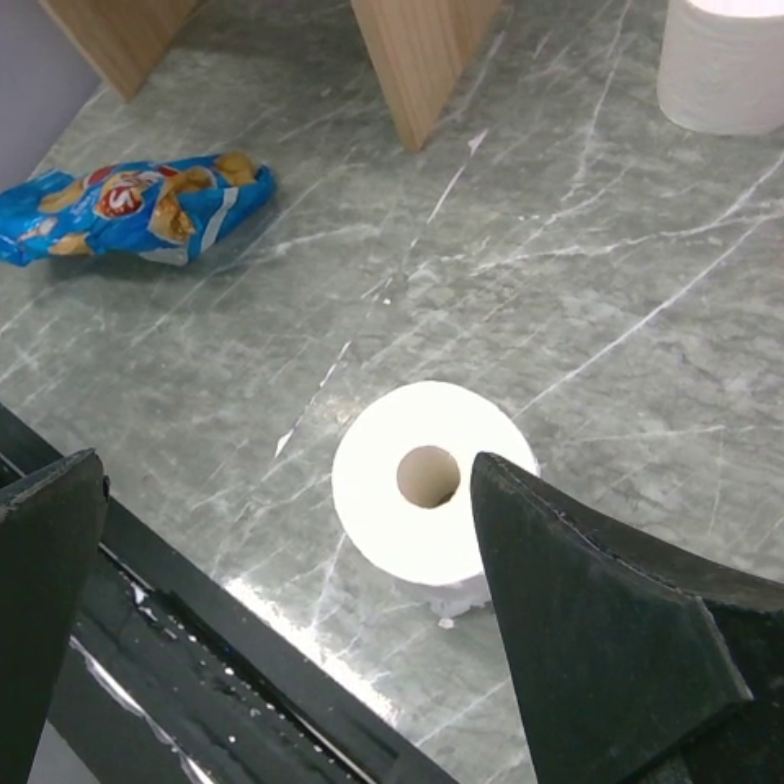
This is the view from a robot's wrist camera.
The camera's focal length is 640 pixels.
If a tape measure were stretched from the black table-edge rail at (149, 600) to the white roll at (402, 466), which way would it unroll in the image, right or left?
1) left
2) right
2)
Suppose the blue snack bag at (170, 211) and a cup placed at the exact middle of the image trade positions. Which way does the cup travel, right or left?
1) right
2) left
2)
Which of the black table-edge rail at (149, 600) or the white roll at (402, 466) leaves more empty space between itself and the bottom of the image?
1) the black table-edge rail
2) the white roll
2)
If tape were laid horizontally from the left edge of the picture, which would it reach only using more tape, the black table-edge rail at (149, 600) or the white roll at (402, 466)?
1) the black table-edge rail
2) the white roll
2)
